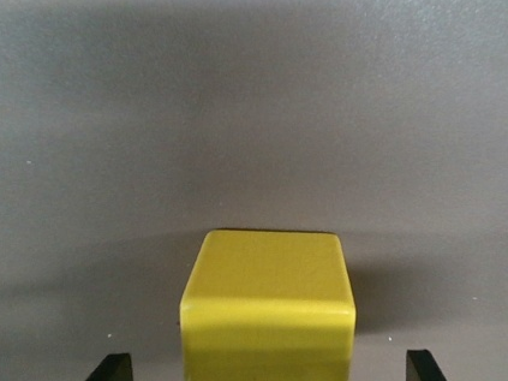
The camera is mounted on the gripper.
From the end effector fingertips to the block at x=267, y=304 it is 0.05 m.
